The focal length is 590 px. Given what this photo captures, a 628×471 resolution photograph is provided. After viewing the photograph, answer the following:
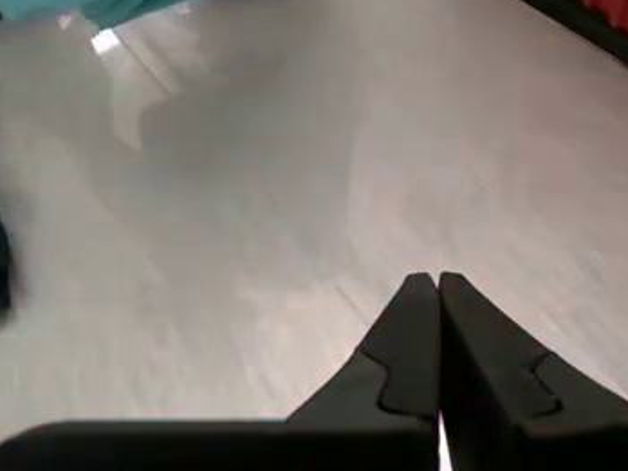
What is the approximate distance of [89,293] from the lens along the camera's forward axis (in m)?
0.364

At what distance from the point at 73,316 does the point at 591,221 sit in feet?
1.042

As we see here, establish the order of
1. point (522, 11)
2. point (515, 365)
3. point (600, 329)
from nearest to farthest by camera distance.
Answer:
point (515, 365), point (600, 329), point (522, 11)

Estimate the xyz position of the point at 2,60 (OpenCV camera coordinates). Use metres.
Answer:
(-0.261, -0.149, 0.513)

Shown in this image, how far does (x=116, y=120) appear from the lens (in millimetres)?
453

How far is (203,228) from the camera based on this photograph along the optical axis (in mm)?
382

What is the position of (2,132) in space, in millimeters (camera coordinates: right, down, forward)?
(-231, -78, 458)

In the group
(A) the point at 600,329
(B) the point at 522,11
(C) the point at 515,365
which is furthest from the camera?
(B) the point at 522,11

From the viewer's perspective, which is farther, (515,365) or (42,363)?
(42,363)

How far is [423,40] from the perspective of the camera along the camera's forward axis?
471 mm

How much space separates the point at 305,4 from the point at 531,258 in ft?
1.031

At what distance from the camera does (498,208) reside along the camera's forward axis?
0.366 m

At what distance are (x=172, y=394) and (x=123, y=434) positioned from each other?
0.980 feet

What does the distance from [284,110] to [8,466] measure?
16.34 inches

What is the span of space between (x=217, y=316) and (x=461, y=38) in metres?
0.300

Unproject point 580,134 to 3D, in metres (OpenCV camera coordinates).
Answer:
(0.190, -0.072, 0.395)

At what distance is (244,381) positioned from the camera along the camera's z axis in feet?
1.048

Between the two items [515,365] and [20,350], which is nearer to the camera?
[515,365]

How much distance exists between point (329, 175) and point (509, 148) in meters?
0.128

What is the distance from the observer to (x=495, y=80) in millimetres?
435

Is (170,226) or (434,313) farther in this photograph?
(170,226)

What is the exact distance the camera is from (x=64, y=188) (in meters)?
0.416

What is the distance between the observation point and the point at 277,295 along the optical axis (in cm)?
34.8
